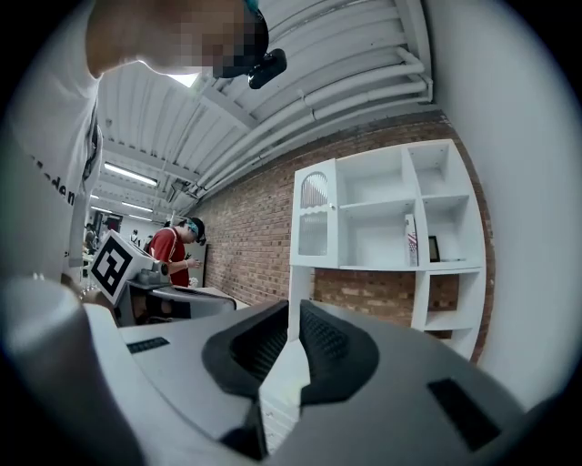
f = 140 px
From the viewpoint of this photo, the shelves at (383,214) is 0.73 meters away.
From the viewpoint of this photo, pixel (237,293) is 1.56 meters away.
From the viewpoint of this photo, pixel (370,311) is 0.75 meters away.
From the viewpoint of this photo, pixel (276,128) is 1.31 meters away.
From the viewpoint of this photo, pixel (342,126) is 1.11 meters away.
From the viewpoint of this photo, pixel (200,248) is 2.16 meters away.
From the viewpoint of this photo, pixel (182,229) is 1.01 meters away.
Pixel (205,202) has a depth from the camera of 2.87 meters.
